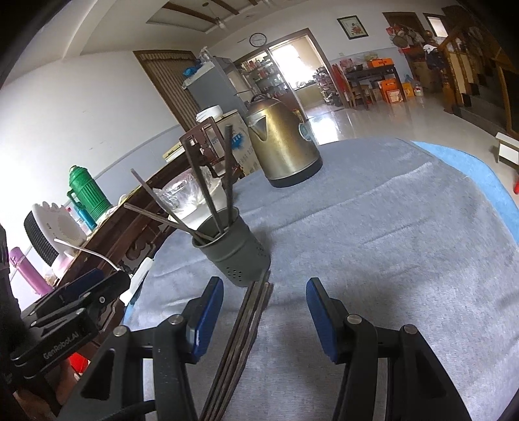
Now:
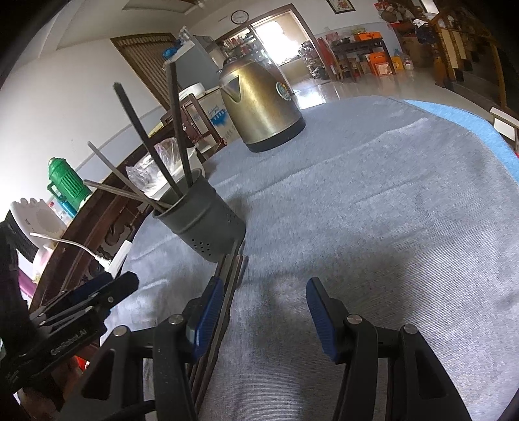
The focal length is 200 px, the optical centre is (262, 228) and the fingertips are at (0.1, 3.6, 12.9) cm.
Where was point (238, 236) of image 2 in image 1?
[265, 267]
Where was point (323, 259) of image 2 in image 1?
[336, 289]
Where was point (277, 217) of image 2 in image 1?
[298, 252]
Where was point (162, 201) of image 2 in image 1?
[200, 231]
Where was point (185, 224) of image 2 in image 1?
[223, 255]
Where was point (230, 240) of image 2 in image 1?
[259, 270]
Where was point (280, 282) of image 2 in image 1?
[302, 306]
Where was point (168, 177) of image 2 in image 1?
[213, 213]
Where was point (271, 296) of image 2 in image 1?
[294, 316]
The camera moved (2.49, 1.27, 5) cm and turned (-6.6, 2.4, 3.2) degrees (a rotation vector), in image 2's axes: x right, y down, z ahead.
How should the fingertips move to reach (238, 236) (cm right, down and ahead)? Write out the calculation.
Same point in image 1: (265, 267)
Lens distortion: small
Corrected for the turn = (265, 267) rotated by (6.6, -2.4, -3.2) degrees = (258, 244)
Parallax in x = 258 - 238 = 20 px
Pixels from centre = 258 - 262 = -4 px
Depth = (focal length * move right - pixels from centre * move ahead) / parallax = (200 * 2.49 - (-4) * 5) / 20 = (498 - (-20)) / 20 = 518 / 20 = 25.9 cm
Right of the camera = (x - centre x) * depth / focal length = (238 - 262) * 25.9 / 200 = -3.1 cm
Down from the camera = (y - centre y) * depth / focal length = (236 - 228) * 25.9 / 200 = 1.0 cm
From the fingertips = (right, down, depth) - fingertips = (-3.1, 1.0, 25.9) - (0.1, 3.6, 12.9) = (-3.2, -2.6, 13.0) cm
Would closing now pinch that exact spot? no
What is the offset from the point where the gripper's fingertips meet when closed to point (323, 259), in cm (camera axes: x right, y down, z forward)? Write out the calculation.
Same point in image 1: (336, 289)
Lens distortion: small
Corrected for the turn = (336, 289) rotated by (6.6, -2.4, -3.2) degrees = (327, 260)
Parallax in x = 327 - 323 = 4 px, too small to triangulate
Estimated depth ~ 18.3 cm
Right of the camera ~ 5.8 cm
Down from the camera ~ 3.0 cm
From the fingertips = (right, down, depth) - fingertips = (5.8, 3.0, 18.3) - (0.1, 3.6, 12.9) = (5.7, -0.6, 5.4) cm
Would closing now pinch that exact spot? no
